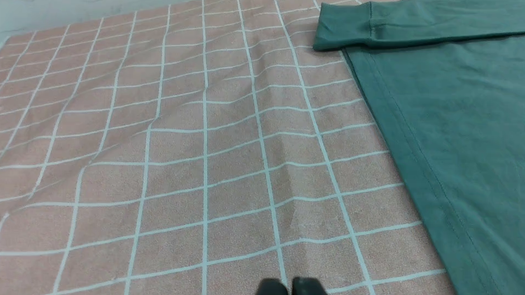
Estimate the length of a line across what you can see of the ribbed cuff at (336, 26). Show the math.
Physical size ≈ 5.4 cm
Edge pixels: (317, 27), (369, 26)
Size in the image = √((369 − 317)² + (27 − 26)²) = 52 px
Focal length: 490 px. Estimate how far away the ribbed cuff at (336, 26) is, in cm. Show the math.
Distance from the camera = focal length × physical size ÷ size in the image = 490 × 5.4 ÷ 52 = 50.9 cm
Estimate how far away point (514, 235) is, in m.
0.28
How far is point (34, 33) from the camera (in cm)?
70.3
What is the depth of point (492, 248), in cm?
28.0
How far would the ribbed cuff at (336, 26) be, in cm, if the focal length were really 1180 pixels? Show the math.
Distance from the camera = focal length × physical size ÷ size in the image = 1180 × 5.4 ÷ 52 = 122.5 cm
